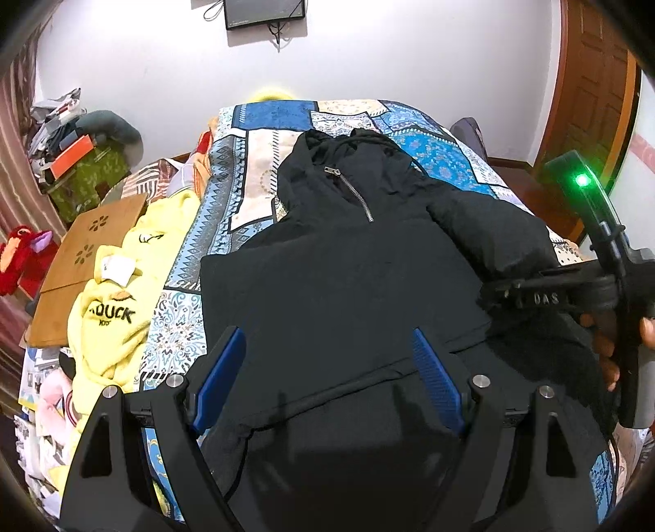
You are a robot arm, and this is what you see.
Q1. Say how far the patterned quilt @ x=442, y=152 is from point x=283, y=66. (in centimetres)
If something is missing from the image, reply "NOT_FOUND".
A1. The vector from the patterned quilt @ x=442, y=152 to point x=283, y=66 has a length of 105.0 centimeters.

Q2. Depth check: is point x=428, y=68 in front of point x=266, y=366 from the camera's point of view? Yes or no?
A2. No

Q3. Locate the black hoodie and estimate the distance from the camera (centimetres). If something is missing from the image, reply "NOT_FOUND".
A3. x=348, y=278, 26.6 centimeters

